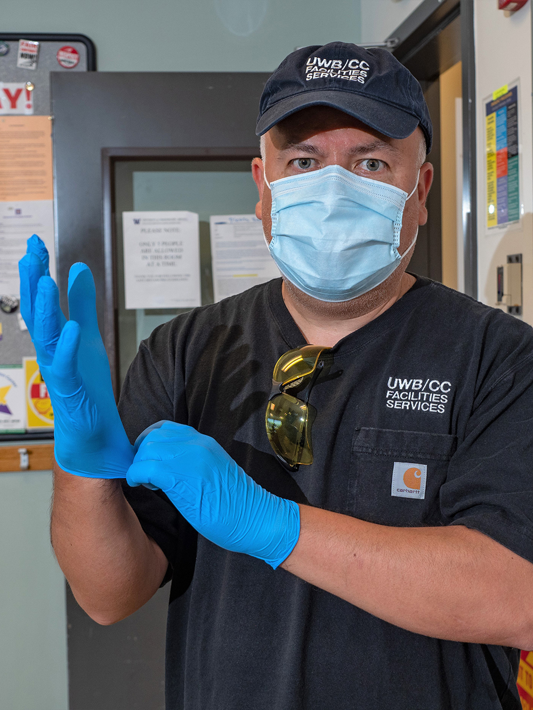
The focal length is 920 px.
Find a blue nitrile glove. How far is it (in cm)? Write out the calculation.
Position in the image: (74, 372)
Opposite edges: (34, 253), (102, 476)
Size in the image = √((102 - 34)² + (476 - 253)²) = 233 px
Physical size ≈ 21.0 cm
Depth = focal length · physical size / size in the image = 920 · 21.0 / 233 = 82.9 cm
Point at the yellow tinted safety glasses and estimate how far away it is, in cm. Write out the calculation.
Position in the image: (293, 407)
Opposite edges: (287, 466), (299, 348)
Size in the image = √((299 - 287)² + (466 - 348)²) = 119 px
Physical size ≈ 12.5 cm
Depth = focal length · physical size / size in the image = 920 · 12.5 / 119 = 96.6 cm
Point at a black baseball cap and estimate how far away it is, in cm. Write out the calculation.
Position in the image: (347, 89)
Opposite edges: (269, 79), (424, 100)
Size in the image = √((424 - 269)² + (100 - 79)²) = 156 px
Physical size ≈ 16.8 cm
Depth = focal length · physical size / size in the image = 920 · 16.8 / 156 = 99.1 cm
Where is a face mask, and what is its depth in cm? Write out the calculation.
Position in the image: (336, 232)
Opposite edges: (272, 217), (411, 246)
Size in the image = √((411 - 272)² + (246 - 217)²) = 142 px
Physical size ≈ 15.6 cm
Depth = focal length · physical size / size in the image = 920 · 15.6 / 142 = 101.1 cm
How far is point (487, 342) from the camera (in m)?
0.967
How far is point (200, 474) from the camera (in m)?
0.840
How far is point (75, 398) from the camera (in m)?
0.802
